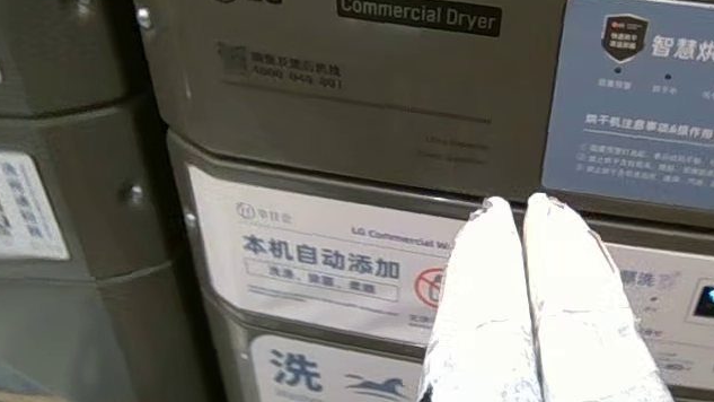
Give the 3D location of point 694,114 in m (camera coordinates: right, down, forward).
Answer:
(0.156, -0.041, 0.327)

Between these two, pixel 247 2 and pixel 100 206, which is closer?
pixel 247 2

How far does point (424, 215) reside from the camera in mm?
407

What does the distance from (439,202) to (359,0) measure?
0.376ft

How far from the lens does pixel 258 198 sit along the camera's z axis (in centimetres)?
43.9

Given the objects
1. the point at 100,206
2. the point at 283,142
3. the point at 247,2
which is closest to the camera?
the point at 247,2

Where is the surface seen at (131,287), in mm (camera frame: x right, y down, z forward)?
(-163, 64, 562)

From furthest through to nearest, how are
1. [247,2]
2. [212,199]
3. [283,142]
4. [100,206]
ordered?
[100,206] → [212,199] → [283,142] → [247,2]

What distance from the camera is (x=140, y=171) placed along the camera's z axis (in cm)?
51.4

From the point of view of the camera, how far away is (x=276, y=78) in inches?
15.13

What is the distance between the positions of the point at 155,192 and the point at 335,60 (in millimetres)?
214

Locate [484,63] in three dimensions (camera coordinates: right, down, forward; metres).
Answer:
(0.060, -0.064, 0.343)

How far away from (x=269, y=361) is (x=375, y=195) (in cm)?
17.9

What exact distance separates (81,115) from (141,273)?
13.2cm

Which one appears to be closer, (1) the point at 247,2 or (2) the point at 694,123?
(2) the point at 694,123

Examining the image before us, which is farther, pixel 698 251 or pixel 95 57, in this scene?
pixel 95 57

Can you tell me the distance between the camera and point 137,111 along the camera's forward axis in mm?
492

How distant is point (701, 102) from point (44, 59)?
358 millimetres

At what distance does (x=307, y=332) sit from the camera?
0.499 meters

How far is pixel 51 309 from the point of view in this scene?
0.573 meters

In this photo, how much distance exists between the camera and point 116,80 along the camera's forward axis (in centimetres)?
47.4

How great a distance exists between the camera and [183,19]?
0.385 metres

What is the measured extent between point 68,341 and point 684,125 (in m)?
0.478
